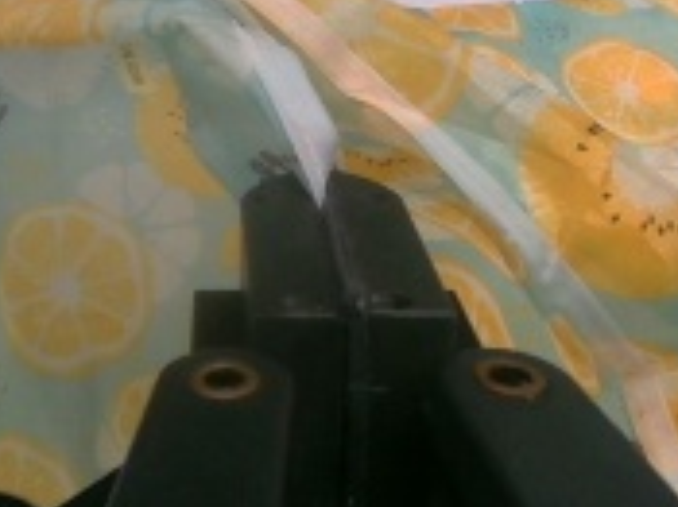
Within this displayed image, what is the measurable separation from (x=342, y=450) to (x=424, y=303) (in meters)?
0.016

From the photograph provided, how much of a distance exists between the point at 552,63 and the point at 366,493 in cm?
28.2

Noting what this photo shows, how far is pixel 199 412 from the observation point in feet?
0.221

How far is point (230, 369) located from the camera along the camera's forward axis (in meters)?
0.073

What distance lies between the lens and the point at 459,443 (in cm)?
7.1

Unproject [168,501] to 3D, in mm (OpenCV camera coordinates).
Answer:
(-12, 17, 58)

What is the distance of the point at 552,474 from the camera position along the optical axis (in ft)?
0.209

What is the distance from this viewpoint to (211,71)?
0.146 metres

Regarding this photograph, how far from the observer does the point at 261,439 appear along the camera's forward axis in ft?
0.213

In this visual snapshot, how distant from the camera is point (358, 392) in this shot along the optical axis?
82 mm

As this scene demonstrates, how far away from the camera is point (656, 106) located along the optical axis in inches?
12.74

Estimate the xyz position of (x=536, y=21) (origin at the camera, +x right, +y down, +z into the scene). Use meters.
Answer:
(0.079, -0.095, 0.347)

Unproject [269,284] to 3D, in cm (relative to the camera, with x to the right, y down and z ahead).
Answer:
(-0.7, 0.3, 8.6)

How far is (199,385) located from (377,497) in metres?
0.023

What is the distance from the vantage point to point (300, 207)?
0.112m
